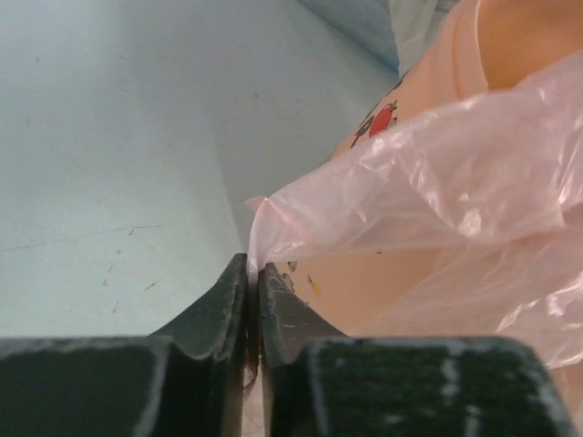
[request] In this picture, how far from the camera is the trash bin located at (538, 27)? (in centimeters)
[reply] 26.1 cm
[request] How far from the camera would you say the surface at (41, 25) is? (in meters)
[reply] 0.346 m
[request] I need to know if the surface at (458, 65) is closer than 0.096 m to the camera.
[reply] no
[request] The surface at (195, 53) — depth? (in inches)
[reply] 16.5 in
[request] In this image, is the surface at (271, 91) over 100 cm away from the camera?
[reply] no
